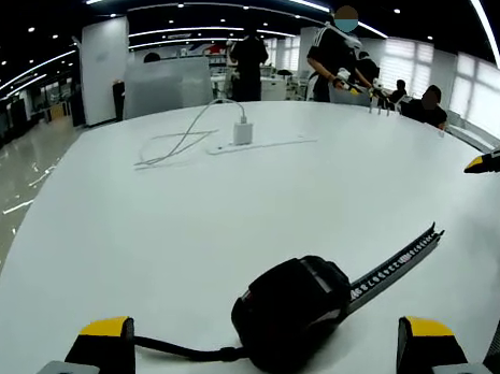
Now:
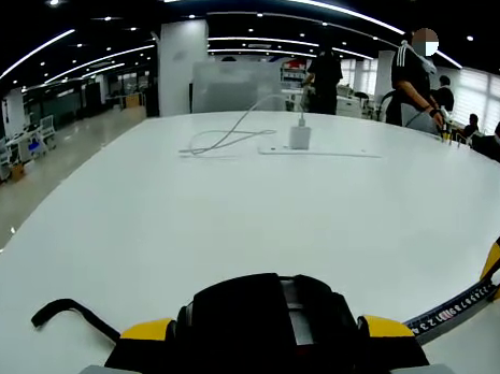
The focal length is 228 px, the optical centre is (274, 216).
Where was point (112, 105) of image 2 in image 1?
[37, 120]
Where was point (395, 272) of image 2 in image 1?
[352, 240]
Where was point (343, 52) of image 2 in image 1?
[265, 32]
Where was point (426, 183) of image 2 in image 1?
[362, 158]
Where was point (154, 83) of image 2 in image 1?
[77, 90]
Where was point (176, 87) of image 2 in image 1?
[101, 91]
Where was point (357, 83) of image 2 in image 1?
[279, 61]
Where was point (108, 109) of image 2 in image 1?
[34, 125]
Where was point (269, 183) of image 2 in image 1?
[229, 183]
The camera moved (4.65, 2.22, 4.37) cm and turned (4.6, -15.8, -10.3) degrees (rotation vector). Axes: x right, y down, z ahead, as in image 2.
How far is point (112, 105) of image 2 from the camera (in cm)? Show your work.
In image 1: (37, 120)
Lens distortion: too large to triangulate
Estimated depth ≈ 381.9 cm
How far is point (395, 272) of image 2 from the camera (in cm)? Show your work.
In image 1: (352, 240)
Lens distortion: too large to triangulate
Estimated depth ≈ 20.4 cm
